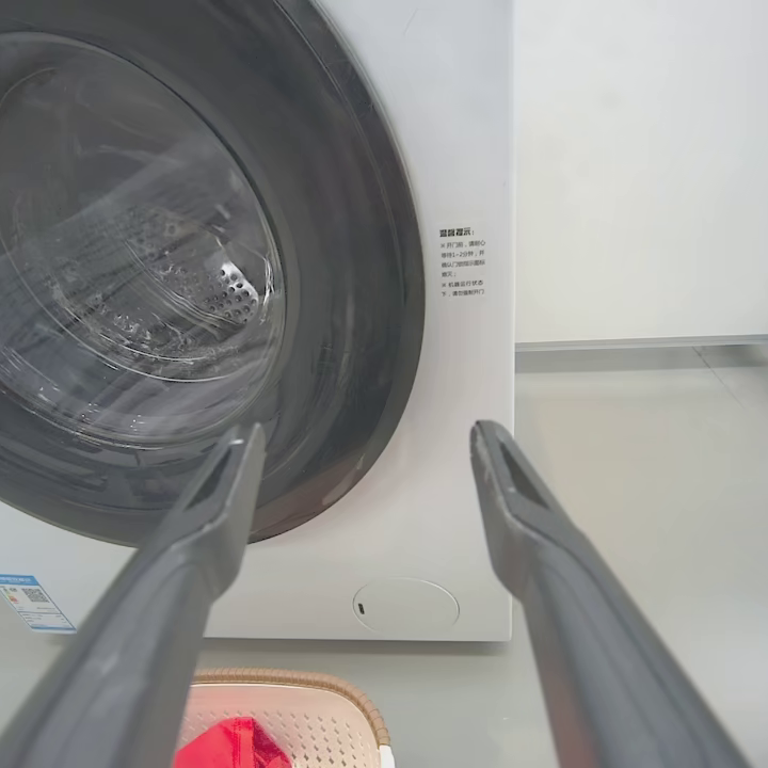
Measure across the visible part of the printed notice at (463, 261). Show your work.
Physical size: about 4.8 cm
Edges: (463, 227), (463, 298)
Apparent size = 298 - 227 = 71 px
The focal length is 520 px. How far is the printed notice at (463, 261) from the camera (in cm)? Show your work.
Distance = focal length * physical size / apparent size = 520 * 4.8 / 71 = 35.2 cm
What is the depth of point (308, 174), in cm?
30.9
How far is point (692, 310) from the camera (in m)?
0.974
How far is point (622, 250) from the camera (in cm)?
93.0
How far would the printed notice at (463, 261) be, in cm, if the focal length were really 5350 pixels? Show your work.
Distance = focal length * physical size / apparent size = 5350 * 4.8 / 71 = 361.7 cm
